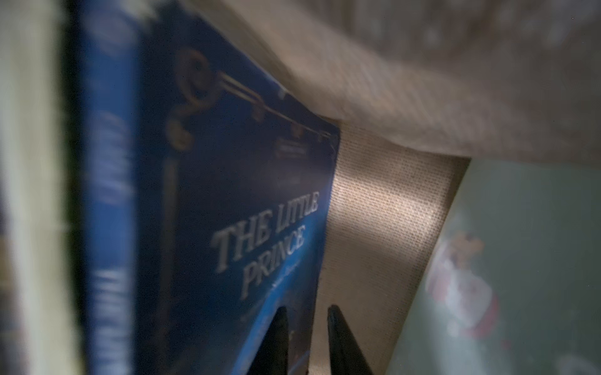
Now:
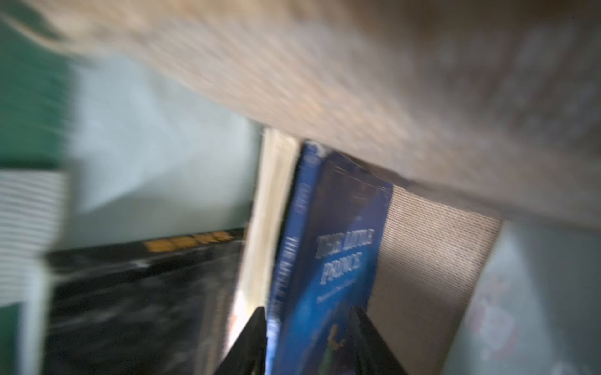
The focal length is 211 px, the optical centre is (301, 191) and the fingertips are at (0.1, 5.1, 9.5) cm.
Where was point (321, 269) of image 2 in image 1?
[238, 279]
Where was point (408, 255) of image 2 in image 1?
[361, 217]
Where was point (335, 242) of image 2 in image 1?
[258, 228]
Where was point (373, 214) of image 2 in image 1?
[317, 171]
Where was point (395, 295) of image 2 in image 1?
[349, 264]
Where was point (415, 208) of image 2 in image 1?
[367, 158]
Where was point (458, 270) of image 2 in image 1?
[417, 227]
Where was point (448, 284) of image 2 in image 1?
[405, 244]
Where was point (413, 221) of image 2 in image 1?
[366, 175]
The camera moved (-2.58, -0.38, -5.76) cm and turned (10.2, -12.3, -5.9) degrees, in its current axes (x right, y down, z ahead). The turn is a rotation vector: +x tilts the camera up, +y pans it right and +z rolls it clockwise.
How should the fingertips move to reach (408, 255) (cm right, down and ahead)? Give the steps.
Match in image 1: (361, 217)
Lens distortion: small, but non-square pixels can throw off triangulation
Depth by eye ≈ 20.5 cm
Right of the camera ≈ 10.4 cm
Down from the camera ≈ 5.8 cm
Offset = (right, down, depth) - fingertips = (10.4, 5.8, 20.5) - (0.1, 5.1, 9.5) = (10.3, 0.7, 11.0) cm
Would the fingertips close on that exact spot? no
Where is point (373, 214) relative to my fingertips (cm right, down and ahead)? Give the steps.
Match in image 1: (317, 171)
Lens distortion: small
With the camera's turn undone = (317, 171) rotated by (-10.2, 12.3, 5.9) degrees = (364, 213)
Disparity in x = 364 - 373 = -9 px, too small to triangulate
Depth by eye ≈ 18.4 cm
Right of the camera ≈ 6.3 cm
Down from the camera ≈ 1.8 cm
Offset = (right, down, depth) - fingertips = (6.3, 1.8, 18.4) - (0.1, 5.1, 9.5) = (6.2, -3.3, 8.9) cm
Would the fingertips close on that exact spot? no
